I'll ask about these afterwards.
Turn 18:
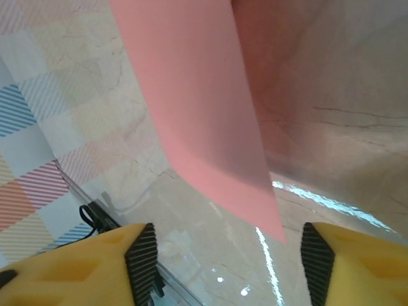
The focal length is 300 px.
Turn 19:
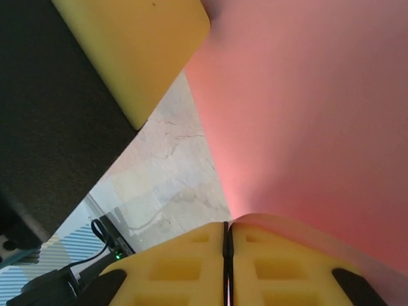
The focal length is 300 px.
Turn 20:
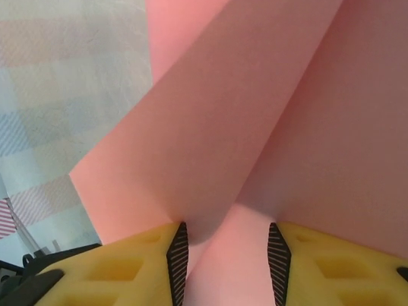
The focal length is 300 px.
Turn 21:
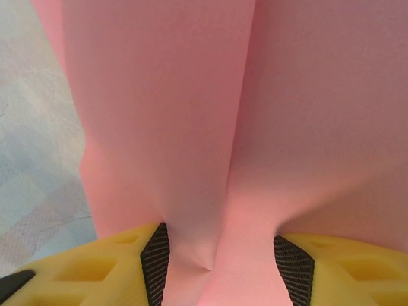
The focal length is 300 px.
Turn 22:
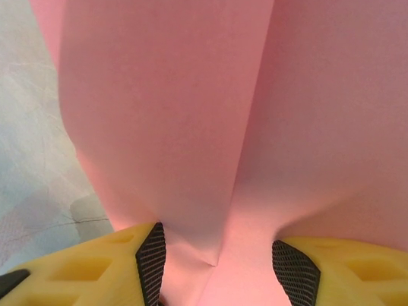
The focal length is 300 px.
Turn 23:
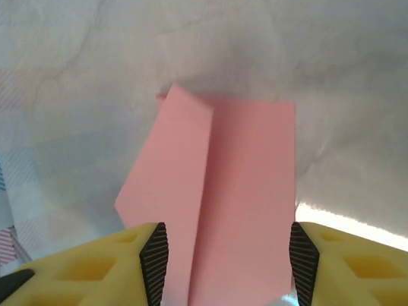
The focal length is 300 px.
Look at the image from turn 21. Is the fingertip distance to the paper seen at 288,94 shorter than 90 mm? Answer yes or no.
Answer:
Yes
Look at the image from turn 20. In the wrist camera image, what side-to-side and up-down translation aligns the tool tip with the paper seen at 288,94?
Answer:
About 15 mm to the right and 46 mm up.
